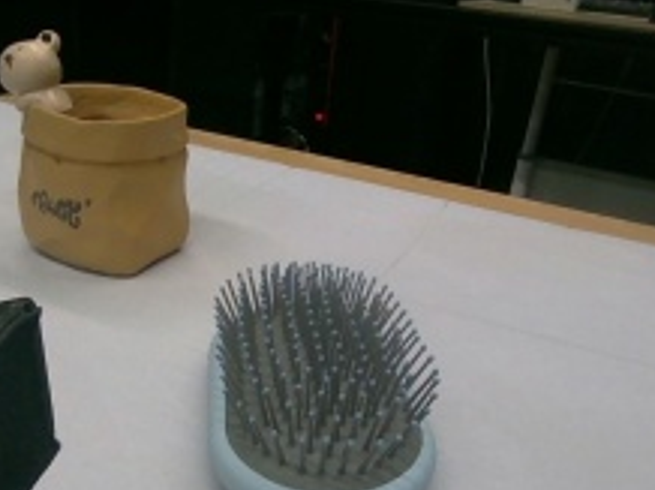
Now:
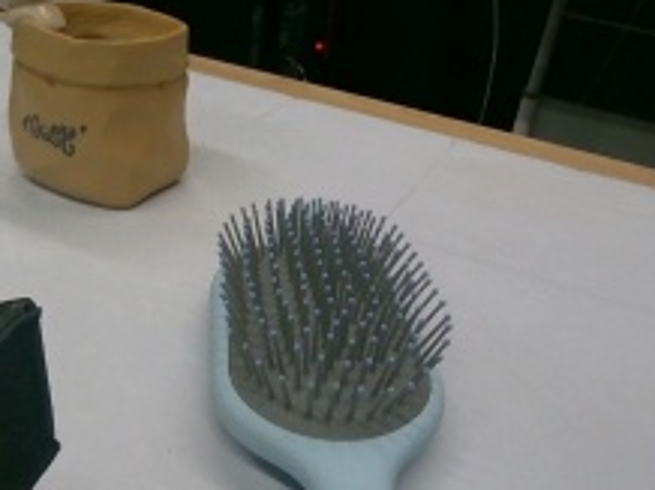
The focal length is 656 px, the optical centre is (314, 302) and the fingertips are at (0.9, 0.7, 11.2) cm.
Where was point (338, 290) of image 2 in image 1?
[328, 348]
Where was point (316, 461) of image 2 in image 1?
out of view
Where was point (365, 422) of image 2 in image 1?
[357, 475]
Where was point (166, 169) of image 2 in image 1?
[167, 238]
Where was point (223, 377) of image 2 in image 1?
[221, 435]
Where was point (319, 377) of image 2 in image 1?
[311, 432]
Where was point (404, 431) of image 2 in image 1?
[395, 483]
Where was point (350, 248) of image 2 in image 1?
[341, 308]
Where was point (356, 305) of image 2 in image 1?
[346, 362]
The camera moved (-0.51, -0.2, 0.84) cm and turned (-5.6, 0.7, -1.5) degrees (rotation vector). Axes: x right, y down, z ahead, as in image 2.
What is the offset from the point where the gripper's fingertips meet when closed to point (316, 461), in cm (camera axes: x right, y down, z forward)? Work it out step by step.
Match in image 1: out of view, so can't triangulate
Estimated depth ≈ 16.8 cm
Right of the camera = (x - centre x) · depth / focal length = (316 - 314) · 16.8 / 656 = 0.1 cm
Down from the camera = (y - centre y) · depth / focal length = (461 - 302) · 16.8 / 656 = 4.1 cm
Offset = (right, down, depth) - fingertips = (0.1, 4.1, 16.8) - (0.9, 0.7, 11.2) = (-0.8, 3.4, 5.6) cm
Between the fingers? no
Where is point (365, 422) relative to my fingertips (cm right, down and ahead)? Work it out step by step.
Match in image 1: (357, 475)
Lens distortion: small
Without the rotation = (357, 475) rotated by (5.6, -0.7, 1.5) degrees = (345, 409)
Disparity in x = 345 - 365 = -20 px
Pixels from centre = 345 - 314 = 31 px
Depth = (focal length · move right - pixels from centre · move ahead) / disparity = (656 · (-0.51) - 31 · 0.84) / (-20) = (-334.56 - 26.04) / (-20) = -360.6 / (-20) = 18.0 cm
Right of the camera = (x - centre x) · depth / focal length = (365 - 314) · 18.0 / 656 = 1.4 cm
Down from the camera = (y - centre y) · depth / focal length = (422 - 302) · 18.0 / 656 = 3.3 cm
Offset = (right, down, depth) - fingertips = (1.4, 3.3, 18.0) - (0.9, 0.7, 11.2) = (0.5, 2.6, 6.8) cm
Between the fingers? no
